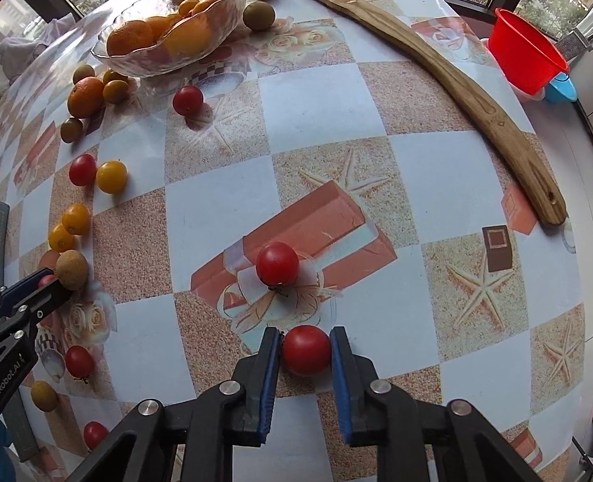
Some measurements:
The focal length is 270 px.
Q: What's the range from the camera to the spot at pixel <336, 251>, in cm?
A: Close to 13.1 centimeters.
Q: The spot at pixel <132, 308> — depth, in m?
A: About 0.136 meters.
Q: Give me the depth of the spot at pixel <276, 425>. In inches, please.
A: Looks like 4.6 inches.
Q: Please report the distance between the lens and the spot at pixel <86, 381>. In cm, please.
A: Depth: 12.1 centimeters.
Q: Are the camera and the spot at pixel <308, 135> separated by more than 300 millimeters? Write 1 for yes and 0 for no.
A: 0
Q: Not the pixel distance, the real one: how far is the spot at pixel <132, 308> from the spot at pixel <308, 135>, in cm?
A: roughly 14.3 centimeters
